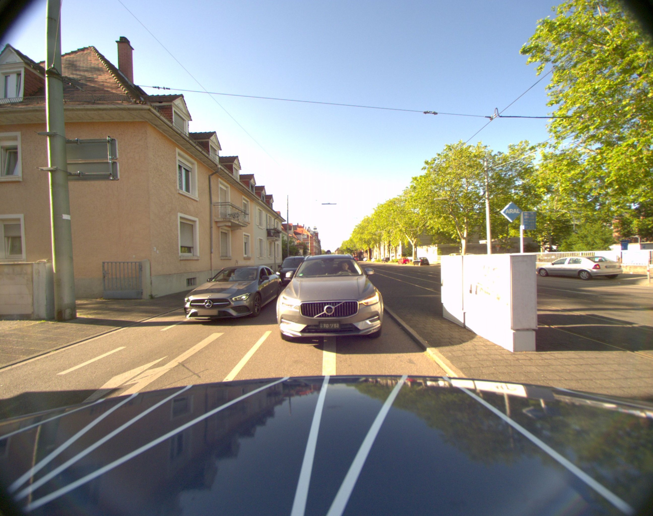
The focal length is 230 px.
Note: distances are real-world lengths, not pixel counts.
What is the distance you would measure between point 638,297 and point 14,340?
1750 cm

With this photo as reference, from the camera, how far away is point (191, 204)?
12185mm

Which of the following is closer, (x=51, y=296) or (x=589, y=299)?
(x=51, y=296)

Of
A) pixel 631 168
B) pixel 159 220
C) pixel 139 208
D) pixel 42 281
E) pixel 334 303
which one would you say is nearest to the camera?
pixel 334 303

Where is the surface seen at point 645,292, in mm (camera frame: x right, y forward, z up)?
(13054, 9414, -1290)

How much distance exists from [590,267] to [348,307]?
59.0 ft

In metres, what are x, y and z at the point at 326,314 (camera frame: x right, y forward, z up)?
(-0.02, 3.55, -0.83)

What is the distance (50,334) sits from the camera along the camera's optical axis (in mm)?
5390

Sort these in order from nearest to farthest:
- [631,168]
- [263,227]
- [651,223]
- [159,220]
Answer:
[159,220] < [631,168] < [263,227] < [651,223]

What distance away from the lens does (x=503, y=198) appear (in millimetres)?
27749

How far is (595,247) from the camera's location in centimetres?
2148

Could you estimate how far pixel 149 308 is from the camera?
8.30 meters

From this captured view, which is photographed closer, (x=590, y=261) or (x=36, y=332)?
(x=36, y=332)

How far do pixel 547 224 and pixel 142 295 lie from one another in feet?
190

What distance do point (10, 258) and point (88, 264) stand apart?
3.55 metres

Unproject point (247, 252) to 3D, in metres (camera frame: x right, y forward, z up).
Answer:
(-7.31, 20.88, 0.71)

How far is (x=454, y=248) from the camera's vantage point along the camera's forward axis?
4354 cm

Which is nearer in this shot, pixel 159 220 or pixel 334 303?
pixel 334 303

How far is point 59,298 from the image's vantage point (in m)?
5.80

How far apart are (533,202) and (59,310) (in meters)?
34.8

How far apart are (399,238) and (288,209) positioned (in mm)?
24911

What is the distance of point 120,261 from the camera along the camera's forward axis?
9239 mm

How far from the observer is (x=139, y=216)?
30.2 feet
